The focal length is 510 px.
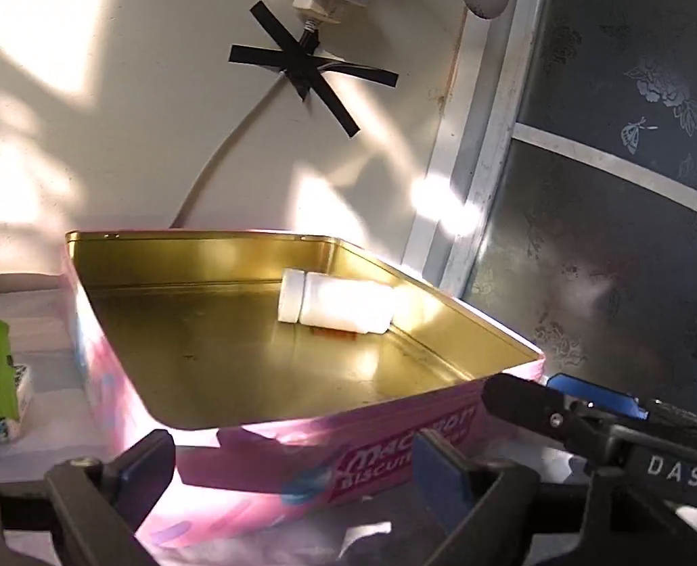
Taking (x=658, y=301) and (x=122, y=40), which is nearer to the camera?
(x=122, y=40)

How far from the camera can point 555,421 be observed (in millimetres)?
179

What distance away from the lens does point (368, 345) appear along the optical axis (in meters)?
0.48

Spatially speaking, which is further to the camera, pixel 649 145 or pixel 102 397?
pixel 649 145

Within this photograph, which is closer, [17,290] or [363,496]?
[363,496]

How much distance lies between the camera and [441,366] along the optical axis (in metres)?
0.46

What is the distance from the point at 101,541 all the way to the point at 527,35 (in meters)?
0.75

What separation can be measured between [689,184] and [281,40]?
0.49 metres

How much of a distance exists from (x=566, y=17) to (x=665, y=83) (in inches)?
6.79

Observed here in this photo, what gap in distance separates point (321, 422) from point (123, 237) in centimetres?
30.8

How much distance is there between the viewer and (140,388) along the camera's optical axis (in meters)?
0.33

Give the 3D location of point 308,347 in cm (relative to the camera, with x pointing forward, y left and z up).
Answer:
(44.8, 3.6, -5.7)

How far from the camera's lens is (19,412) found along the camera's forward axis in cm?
24.2

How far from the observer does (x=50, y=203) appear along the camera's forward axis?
414mm

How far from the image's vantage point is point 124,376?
21.0cm

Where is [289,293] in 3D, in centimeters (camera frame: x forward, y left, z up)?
(45.9, 5.4, -1.0)

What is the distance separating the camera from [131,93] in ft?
1.39

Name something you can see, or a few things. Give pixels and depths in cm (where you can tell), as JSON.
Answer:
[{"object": "biscuit tin", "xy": [371, 468], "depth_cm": 27.0}, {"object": "patterned glass door", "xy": [675, 157]}]
